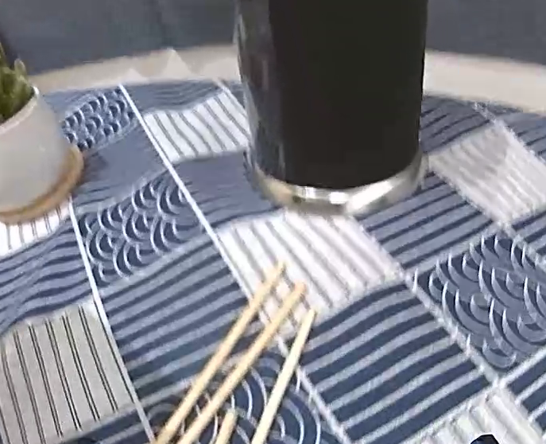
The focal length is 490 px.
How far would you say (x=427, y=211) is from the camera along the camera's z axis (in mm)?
281

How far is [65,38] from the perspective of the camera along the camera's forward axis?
489 millimetres

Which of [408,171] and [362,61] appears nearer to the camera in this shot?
[362,61]

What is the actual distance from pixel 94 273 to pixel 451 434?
0.21 metres

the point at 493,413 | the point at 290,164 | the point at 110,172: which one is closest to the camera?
the point at 493,413

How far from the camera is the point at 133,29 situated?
46.8cm

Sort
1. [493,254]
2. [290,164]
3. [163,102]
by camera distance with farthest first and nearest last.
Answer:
[163,102] > [290,164] > [493,254]

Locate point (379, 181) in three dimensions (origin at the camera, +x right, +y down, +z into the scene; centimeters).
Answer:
(6.2, -2.5, 28.4)

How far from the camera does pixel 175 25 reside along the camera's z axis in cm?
45.6

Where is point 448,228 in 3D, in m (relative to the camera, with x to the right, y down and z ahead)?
(0.101, 0.002, 0.269)

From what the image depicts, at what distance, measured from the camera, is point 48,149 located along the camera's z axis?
30.7 centimetres

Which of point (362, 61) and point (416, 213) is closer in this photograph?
point (362, 61)

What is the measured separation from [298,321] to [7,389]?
16.0cm

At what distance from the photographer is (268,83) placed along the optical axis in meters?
0.25

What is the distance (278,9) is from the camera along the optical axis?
0.21 meters

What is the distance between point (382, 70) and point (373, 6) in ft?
0.12

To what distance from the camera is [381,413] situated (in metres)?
0.19

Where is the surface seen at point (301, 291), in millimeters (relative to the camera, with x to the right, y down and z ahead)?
(14, 35, 245)

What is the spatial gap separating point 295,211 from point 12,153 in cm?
18.7

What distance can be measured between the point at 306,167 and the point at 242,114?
0.12 m

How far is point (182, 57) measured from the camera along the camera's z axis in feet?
1.59

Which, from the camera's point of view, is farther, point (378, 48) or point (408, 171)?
point (408, 171)
